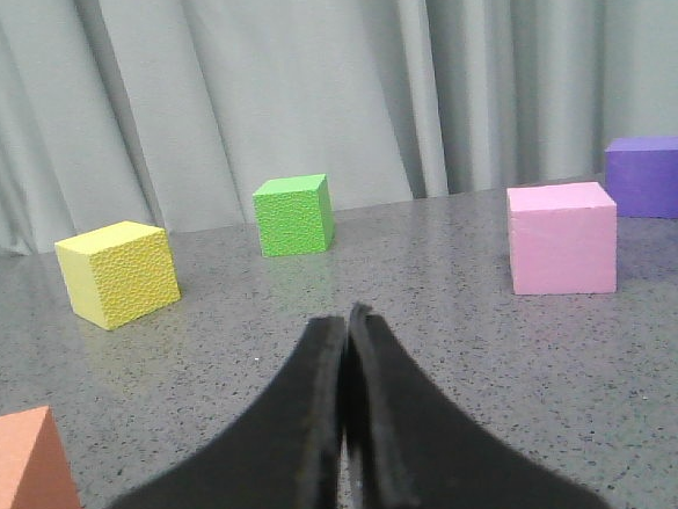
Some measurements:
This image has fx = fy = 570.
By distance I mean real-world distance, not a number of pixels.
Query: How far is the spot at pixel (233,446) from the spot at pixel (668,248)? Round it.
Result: 44 centimeters
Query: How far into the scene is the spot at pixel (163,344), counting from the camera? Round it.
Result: 39 centimeters
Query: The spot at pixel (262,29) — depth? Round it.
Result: 60 centimeters
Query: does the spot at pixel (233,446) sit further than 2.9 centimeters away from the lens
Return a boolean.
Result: True
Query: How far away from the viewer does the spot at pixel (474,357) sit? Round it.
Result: 32 centimeters
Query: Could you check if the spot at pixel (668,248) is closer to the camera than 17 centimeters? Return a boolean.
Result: False
